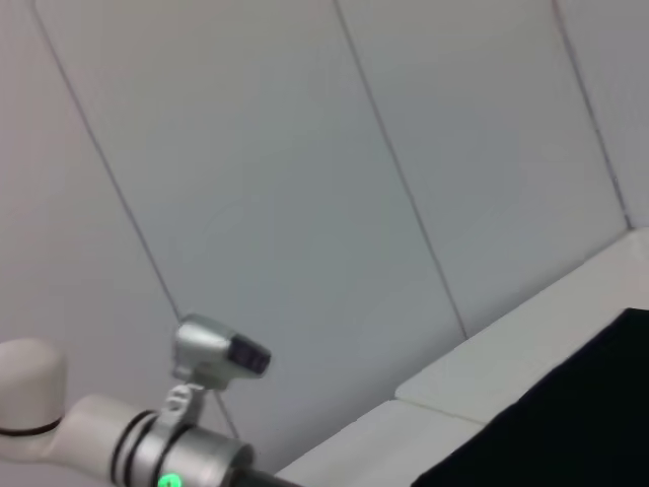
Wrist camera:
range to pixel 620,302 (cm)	84
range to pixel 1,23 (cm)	72
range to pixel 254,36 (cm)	84
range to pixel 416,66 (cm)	93
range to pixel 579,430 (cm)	59
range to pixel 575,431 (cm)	60
